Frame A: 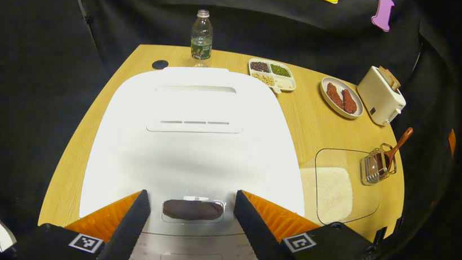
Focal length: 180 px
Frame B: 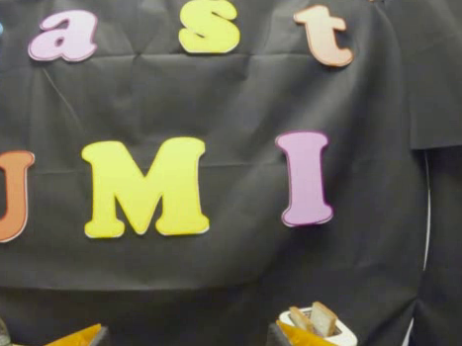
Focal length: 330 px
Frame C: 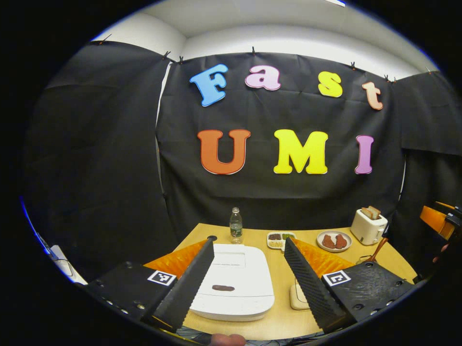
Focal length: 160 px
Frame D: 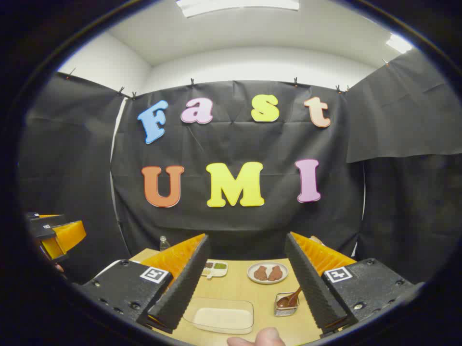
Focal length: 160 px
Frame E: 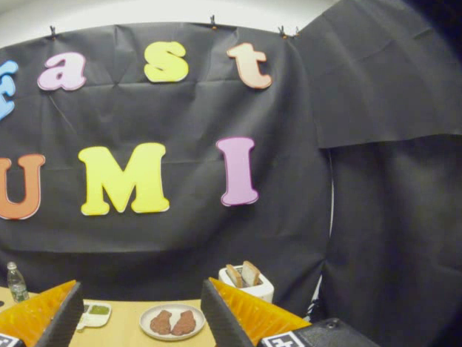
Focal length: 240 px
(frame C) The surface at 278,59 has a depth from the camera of 729 mm.
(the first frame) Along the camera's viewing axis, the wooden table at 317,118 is 458 mm out.
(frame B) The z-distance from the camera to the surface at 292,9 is 1043 mm.
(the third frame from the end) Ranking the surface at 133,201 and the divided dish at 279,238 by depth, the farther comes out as the surface at 133,201.
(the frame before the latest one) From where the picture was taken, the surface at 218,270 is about 653 mm away.
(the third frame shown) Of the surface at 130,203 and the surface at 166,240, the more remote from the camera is the surface at 166,240.
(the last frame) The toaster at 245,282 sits 656 mm from the camera.
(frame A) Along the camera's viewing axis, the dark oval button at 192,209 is 141 mm out.
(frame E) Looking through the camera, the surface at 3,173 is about 626 mm away.
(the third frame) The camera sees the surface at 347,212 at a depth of 731 mm.
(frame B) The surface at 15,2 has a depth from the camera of 799 mm.
